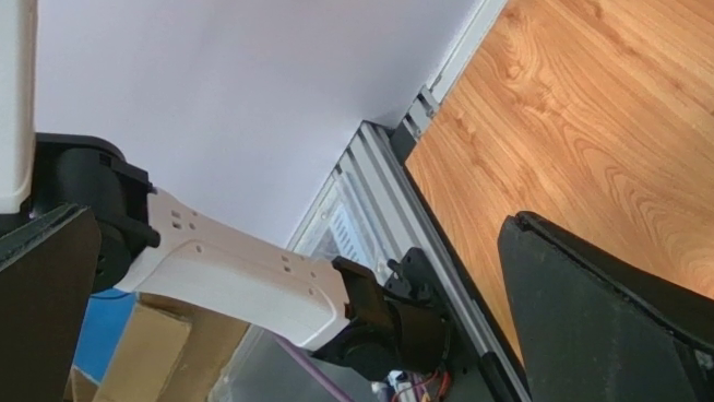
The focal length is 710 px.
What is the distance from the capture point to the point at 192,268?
0.496 meters

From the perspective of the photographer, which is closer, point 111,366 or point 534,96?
point 534,96

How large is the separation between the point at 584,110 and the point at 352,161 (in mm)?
361

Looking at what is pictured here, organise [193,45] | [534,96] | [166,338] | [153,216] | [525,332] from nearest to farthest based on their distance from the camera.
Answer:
[525,332]
[153,216]
[534,96]
[193,45]
[166,338]

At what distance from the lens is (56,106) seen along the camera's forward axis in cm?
75.7

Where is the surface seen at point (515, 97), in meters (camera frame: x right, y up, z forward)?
(0.150, 0.100, 0.680)

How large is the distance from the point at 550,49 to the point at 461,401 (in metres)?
0.328

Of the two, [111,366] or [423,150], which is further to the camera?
[111,366]

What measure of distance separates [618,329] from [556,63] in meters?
0.582

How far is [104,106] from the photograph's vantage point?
775mm

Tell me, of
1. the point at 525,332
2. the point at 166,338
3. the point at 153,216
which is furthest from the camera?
the point at 166,338

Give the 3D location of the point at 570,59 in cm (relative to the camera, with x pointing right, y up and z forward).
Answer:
(18.7, 12.6, 62.8)

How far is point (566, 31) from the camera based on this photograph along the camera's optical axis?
2.095 feet

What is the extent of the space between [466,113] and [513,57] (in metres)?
0.077

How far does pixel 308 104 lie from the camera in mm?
856

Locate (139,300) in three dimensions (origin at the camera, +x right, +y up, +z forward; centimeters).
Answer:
(-29.8, -13.5, 95.3)

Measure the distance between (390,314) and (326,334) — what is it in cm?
8.7

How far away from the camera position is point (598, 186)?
58.1 cm

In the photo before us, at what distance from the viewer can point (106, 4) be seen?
0.694m

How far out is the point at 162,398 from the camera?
3.664ft

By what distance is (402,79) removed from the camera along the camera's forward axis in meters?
0.869

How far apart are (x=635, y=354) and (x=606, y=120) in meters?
0.527

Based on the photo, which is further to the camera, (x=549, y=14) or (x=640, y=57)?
(x=549, y=14)
